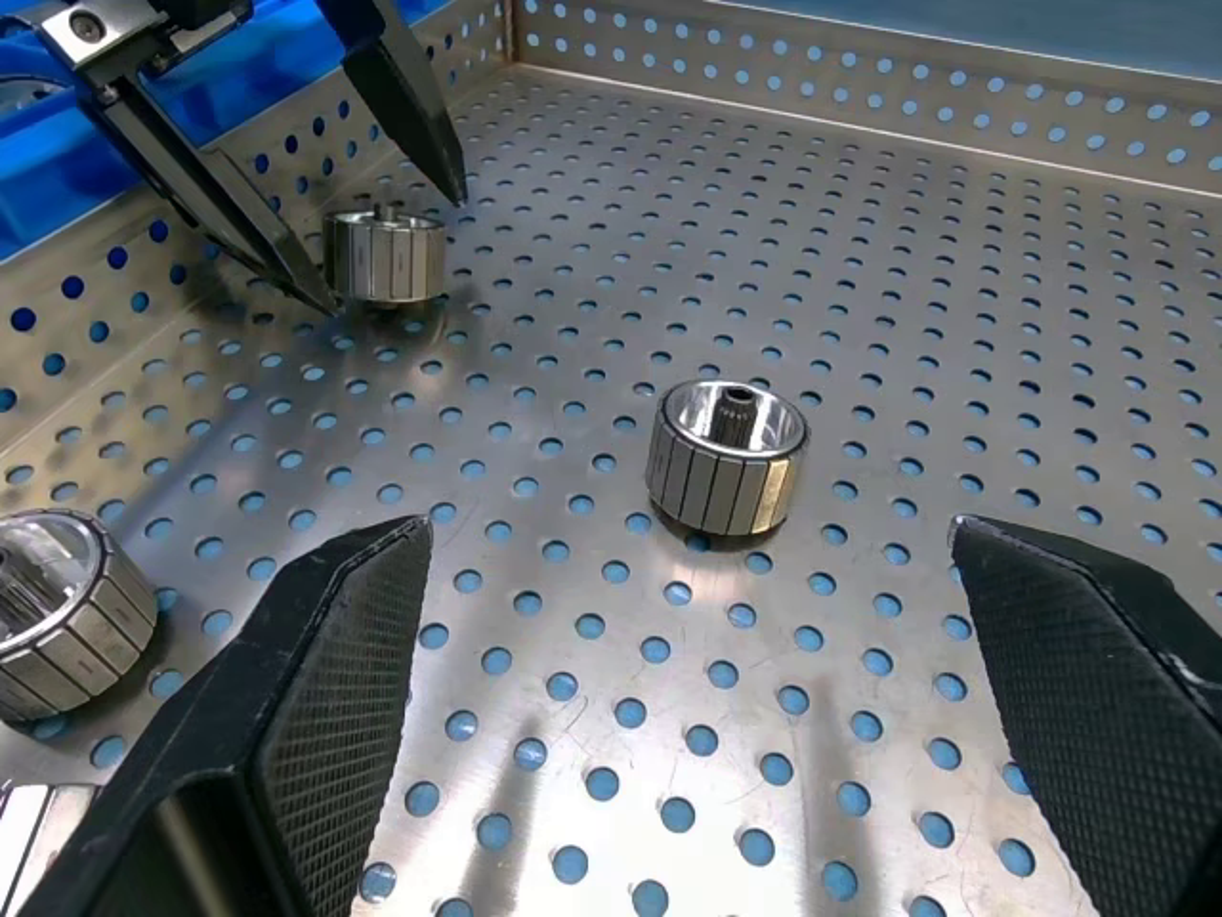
Query: Determine whether the small shiny ribbed metal roller located at [728, 447] is wider than 8 cm. True or false?
Result: False
Query: Could you estimate how far the small shiny ribbed metal roller located at [728, 447] is from the camera? Tell me briefly.
Result: 16.7 cm from the camera.
